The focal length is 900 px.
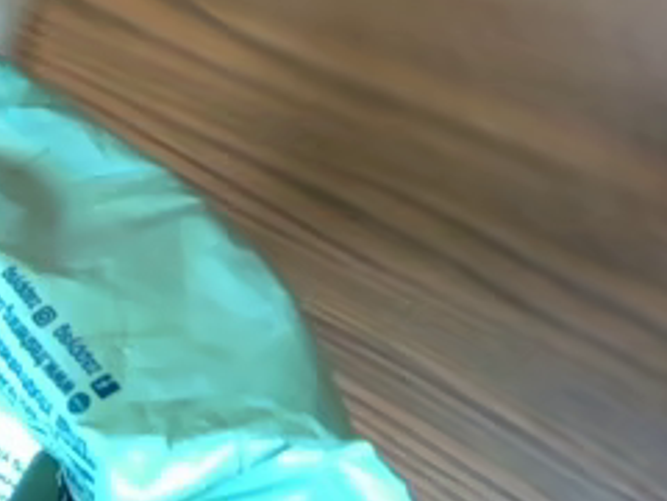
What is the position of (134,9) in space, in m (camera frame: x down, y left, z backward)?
(-0.076, 0.062, -0.275)

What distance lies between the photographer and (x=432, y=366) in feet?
0.794

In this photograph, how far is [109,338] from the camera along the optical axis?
8.3 cm

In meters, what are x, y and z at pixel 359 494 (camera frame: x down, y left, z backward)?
(0.020, -0.002, -0.079)

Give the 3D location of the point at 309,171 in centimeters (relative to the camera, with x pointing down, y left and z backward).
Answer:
(-2.2, 0.7, -25.1)

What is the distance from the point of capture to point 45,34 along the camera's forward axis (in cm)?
29.8

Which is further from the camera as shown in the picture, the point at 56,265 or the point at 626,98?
the point at 626,98

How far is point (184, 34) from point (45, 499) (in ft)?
0.683

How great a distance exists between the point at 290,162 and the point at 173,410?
0.179 meters

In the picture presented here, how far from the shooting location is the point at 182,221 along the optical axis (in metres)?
0.094

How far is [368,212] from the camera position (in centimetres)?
24.4

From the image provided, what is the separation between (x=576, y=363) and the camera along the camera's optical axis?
22.3cm

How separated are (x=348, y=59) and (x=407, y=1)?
0.021 meters

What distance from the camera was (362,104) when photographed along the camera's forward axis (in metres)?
0.240

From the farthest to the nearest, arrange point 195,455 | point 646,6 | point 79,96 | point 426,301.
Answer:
1. point 79,96
2. point 426,301
3. point 646,6
4. point 195,455

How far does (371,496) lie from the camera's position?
79mm

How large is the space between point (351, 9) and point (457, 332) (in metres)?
0.086

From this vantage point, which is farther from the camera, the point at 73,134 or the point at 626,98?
the point at 626,98

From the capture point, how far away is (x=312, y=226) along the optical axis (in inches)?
9.98

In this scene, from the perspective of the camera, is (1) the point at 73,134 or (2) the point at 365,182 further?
(2) the point at 365,182

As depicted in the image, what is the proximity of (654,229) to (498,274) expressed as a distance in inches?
1.40

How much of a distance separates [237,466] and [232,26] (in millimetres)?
200

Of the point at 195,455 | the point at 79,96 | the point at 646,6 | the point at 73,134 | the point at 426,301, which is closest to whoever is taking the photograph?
the point at 195,455
